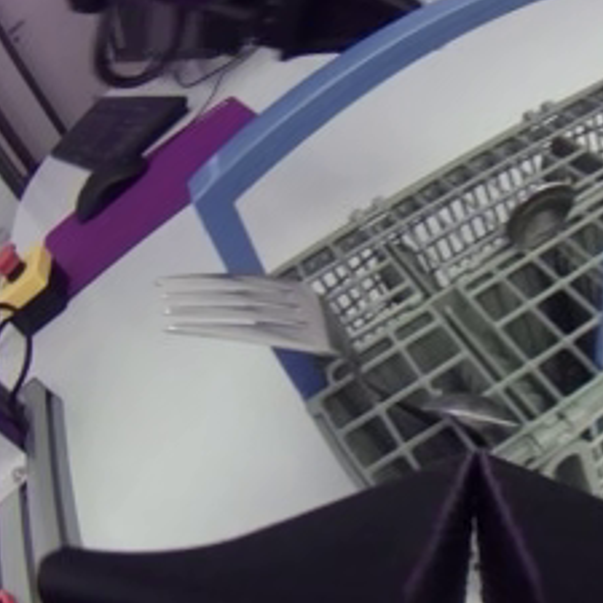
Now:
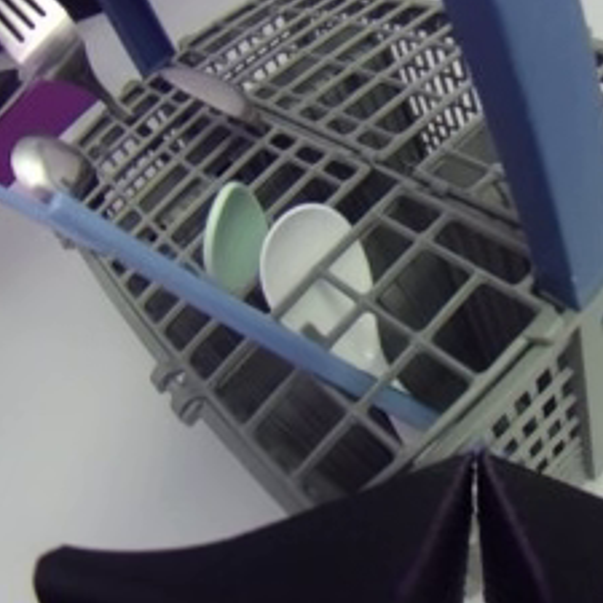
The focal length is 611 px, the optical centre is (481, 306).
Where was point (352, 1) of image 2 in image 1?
[580, 106]
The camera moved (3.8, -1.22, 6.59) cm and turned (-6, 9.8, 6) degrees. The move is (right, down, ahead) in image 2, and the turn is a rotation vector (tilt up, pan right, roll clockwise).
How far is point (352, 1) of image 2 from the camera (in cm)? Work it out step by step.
Match in image 1: (580, 106)
Lens distortion: too large to triangulate
Depth ≈ 21.1 cm
